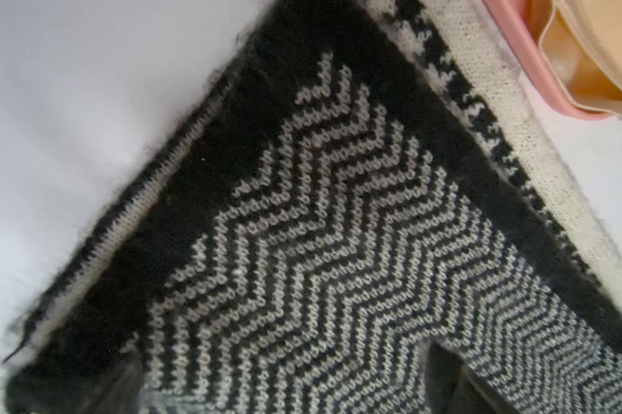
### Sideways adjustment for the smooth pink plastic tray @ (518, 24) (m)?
I'd say 0.095 m to the right.

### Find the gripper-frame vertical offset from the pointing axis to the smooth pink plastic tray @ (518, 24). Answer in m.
It's 0.091 m up.

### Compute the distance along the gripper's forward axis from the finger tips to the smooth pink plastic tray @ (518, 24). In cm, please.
Looks like 7.6 cm.

